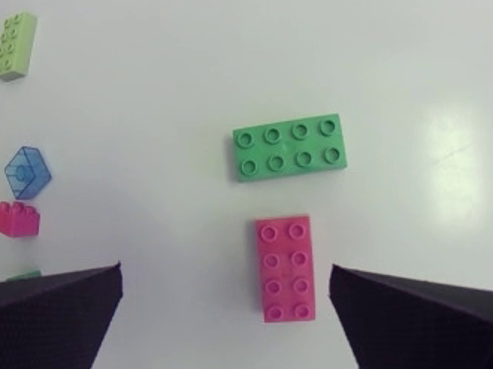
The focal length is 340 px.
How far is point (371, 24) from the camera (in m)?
0.196
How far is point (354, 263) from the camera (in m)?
0.199
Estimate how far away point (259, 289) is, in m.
0.213
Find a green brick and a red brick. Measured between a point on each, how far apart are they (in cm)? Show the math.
Green brick: pixel (287, 148), depth ≈ 19.1 cm
Red brick: pixel (286, 268), depth ≈ 18.9 cm
Difference in the image plane ≈ 6.8 cm
Depth difference = 19.1 − 18.9 = 0.2 cm
Distance = √(difference in the image plane² + depth difference²) = √(6.8² + 0.2²) = 6.8 cm
